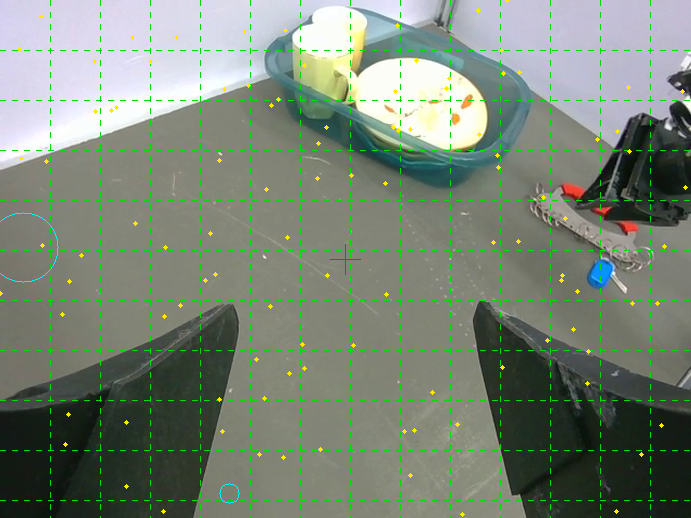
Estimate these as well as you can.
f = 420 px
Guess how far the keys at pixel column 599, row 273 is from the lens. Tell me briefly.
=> Close to 0.537 metres.
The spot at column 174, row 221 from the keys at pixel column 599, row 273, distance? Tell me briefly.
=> It comes to 0.542 metres.
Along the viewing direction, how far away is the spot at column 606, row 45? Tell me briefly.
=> Estimated at 0.680 metres.
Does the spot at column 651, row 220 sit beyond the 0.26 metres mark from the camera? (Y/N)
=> Y
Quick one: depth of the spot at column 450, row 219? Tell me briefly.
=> That's 0.566 metres.
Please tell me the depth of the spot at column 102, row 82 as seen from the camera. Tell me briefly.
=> Somewhere near 0.567 metres.
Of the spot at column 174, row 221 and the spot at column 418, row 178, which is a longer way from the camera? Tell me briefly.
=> The spot at column 418, row 178 lies farther out.
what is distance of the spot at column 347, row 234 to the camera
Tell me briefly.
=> 0.535 metres or so.
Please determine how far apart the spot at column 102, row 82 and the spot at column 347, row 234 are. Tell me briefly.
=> approx 0.395 metres
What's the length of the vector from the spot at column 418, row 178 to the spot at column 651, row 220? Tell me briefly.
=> About 0.286 metres.
